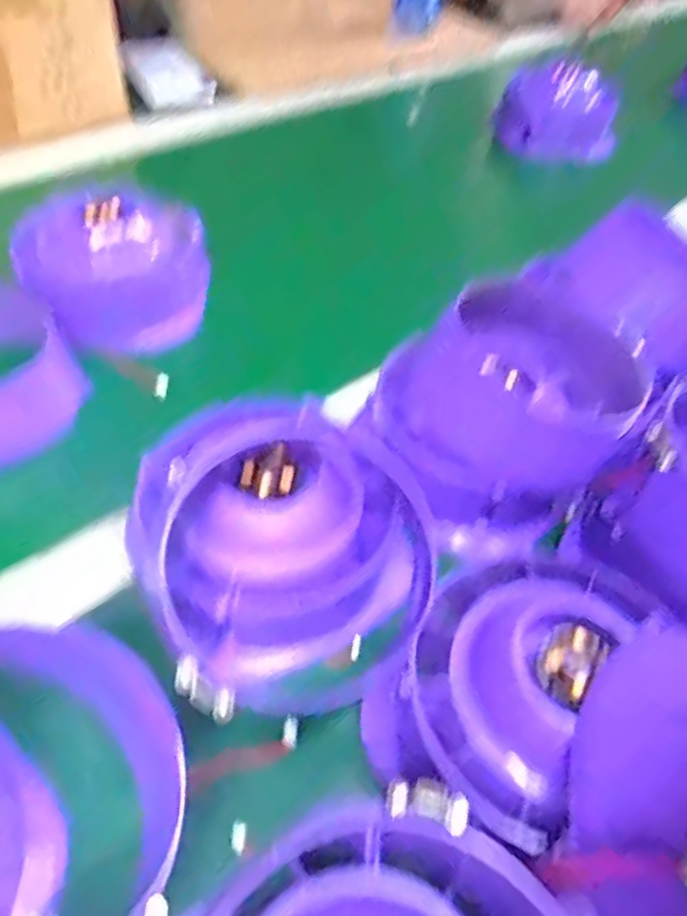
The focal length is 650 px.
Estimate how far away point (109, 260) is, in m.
0.441
